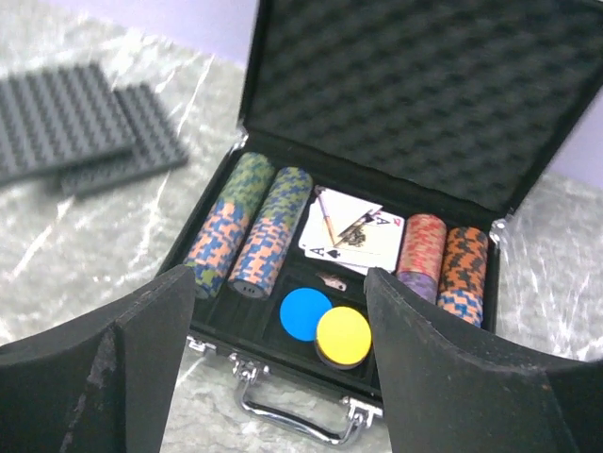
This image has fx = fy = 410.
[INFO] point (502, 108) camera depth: 375 mm
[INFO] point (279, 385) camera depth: 353 mm
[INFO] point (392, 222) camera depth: 426 mm
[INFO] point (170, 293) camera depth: 123 mm
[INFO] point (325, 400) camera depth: 352 mm
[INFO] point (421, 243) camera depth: 395 mm
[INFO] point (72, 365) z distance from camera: 70 mm
